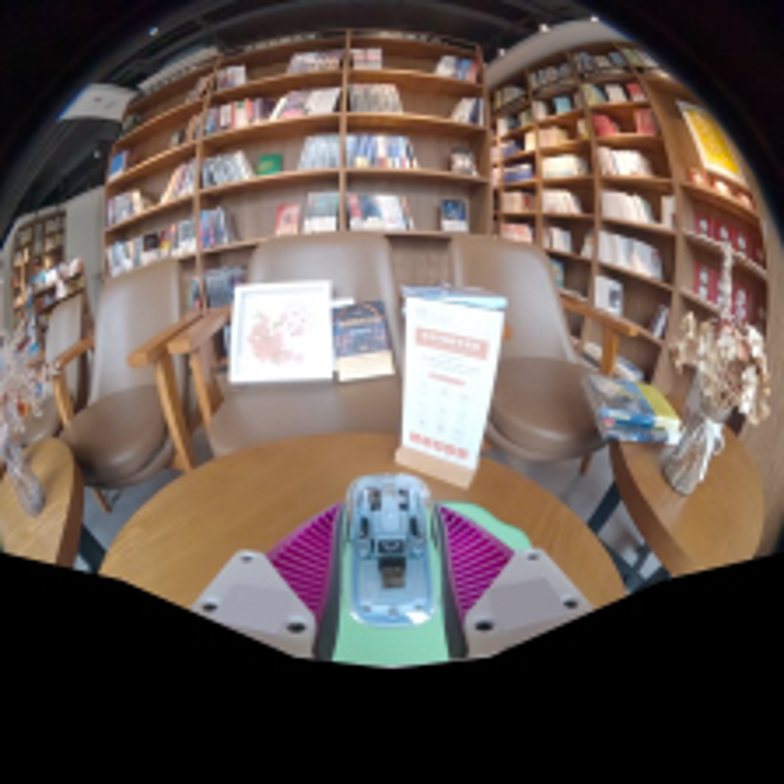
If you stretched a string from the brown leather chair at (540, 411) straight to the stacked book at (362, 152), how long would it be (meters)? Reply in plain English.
The real-world distance between the brown leather chair at (540, 411) and the stacked book at (362, 152) is approximately 1.60 metres.

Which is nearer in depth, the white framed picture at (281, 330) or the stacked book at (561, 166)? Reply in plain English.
Weighing the white framed picture at (281, 330) against the stacked book at (561, 166) for camera distance, the nearer is the white framed picture.

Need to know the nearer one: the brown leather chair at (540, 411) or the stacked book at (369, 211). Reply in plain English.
Of the brown leather chair at (540, 411) and the stacked book at (369, 211), the lower depth value goes to the brown leather chair.

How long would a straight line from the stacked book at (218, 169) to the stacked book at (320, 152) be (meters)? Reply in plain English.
The actual distance between the stacked book at (218, 169) and the stacked book at (320, 152) is close to 0.61 metres.

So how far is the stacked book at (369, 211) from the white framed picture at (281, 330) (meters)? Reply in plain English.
The stacked book at (369, 211) and the white framed picture at (281, 330) are 1.10 metres apart.

